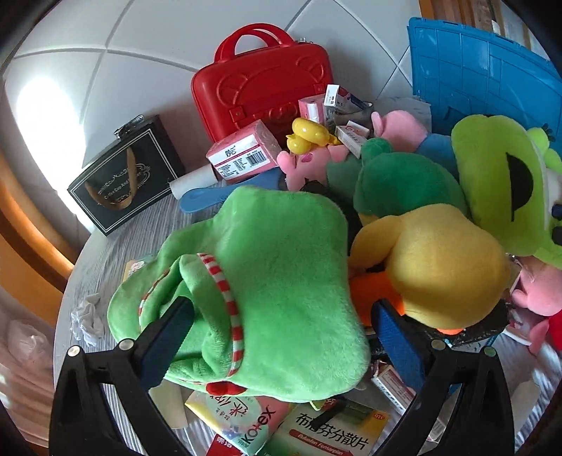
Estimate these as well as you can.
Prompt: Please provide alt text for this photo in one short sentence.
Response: Two black gripper fingers reach towards a cluttered pile of plush toys, boxes and packets.

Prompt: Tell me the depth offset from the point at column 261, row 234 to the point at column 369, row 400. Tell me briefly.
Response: The gap is 24mm.

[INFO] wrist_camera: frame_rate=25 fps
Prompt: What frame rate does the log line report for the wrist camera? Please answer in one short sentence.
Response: The log line reports a frame rate of 25 fps.

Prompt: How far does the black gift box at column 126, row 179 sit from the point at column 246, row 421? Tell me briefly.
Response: I get 498mm.

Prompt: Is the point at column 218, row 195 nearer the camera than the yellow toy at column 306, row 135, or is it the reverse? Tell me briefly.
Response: The yellow toy sits closer.

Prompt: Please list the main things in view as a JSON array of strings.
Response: ["green fabric item with striped trim", "plush toys", "red case with a handle", "dark box", "blue basket", "small cartons", "colourful packets", "black gripper fingers"]

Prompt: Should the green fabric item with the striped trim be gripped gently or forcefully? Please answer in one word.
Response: Gently

